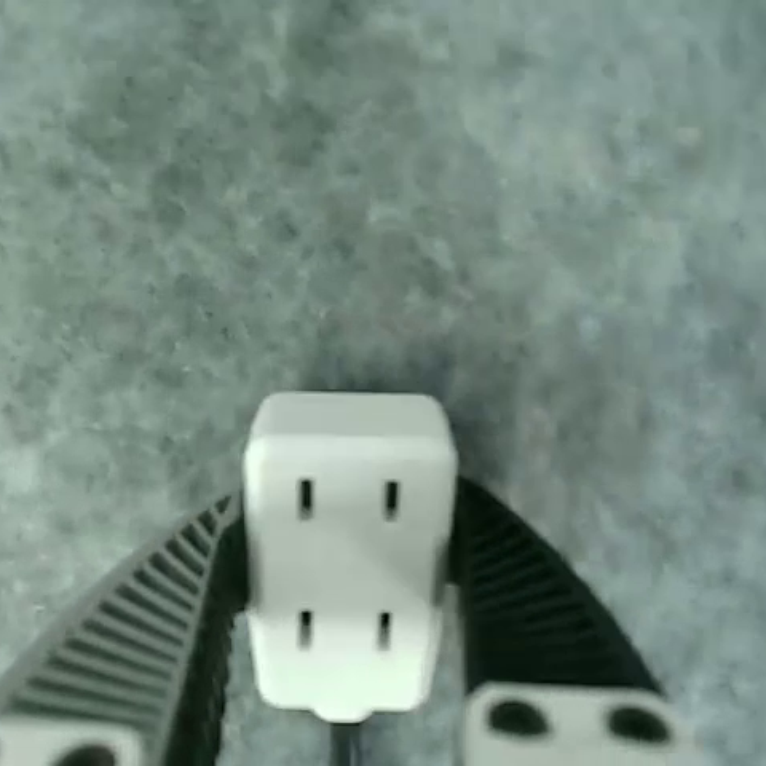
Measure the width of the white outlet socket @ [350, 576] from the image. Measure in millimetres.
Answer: Around 27 mm, I'd say.
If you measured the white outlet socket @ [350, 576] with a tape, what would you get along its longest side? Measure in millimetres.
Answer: 49 mm.
